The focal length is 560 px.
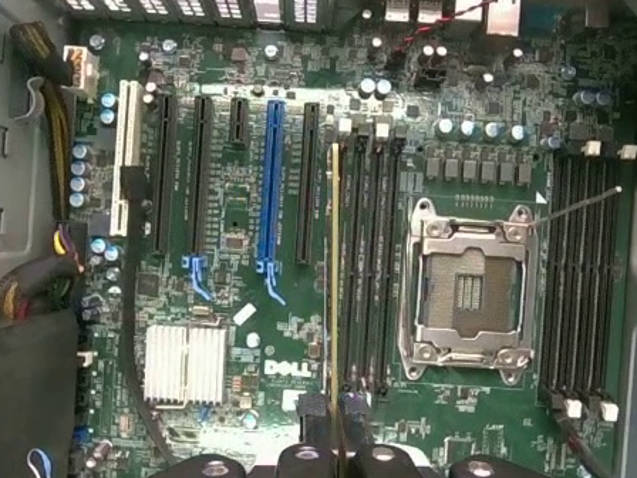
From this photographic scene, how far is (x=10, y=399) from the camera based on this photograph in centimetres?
22.6

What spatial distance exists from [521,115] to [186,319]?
22.3 cm

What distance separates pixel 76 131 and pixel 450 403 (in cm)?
26.4

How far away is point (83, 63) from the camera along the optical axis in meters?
0.29

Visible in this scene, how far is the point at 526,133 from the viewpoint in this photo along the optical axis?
0.32m

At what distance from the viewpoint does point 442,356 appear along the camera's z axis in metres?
0.32

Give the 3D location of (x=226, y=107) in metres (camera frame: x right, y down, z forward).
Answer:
(-0.052, -0.075, 0.318)

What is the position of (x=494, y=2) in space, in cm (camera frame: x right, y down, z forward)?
(9.1, -12.3, 29.1)

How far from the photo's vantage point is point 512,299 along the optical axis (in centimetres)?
32.0

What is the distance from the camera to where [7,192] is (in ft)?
0.87

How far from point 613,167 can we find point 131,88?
0.27m

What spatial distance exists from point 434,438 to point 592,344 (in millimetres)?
105

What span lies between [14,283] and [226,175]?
0.407 feet

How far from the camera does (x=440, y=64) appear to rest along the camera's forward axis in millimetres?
319

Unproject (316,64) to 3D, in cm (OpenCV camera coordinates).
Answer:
(-0.1, -9.9, 31.9)

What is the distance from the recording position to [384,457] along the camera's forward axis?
0.369 ft

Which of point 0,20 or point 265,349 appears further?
point 265,349

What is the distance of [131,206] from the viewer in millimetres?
302

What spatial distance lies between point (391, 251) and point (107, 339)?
0.17 metres

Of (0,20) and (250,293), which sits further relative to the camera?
(250,293)

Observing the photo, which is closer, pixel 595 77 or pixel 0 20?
pixel 0 20
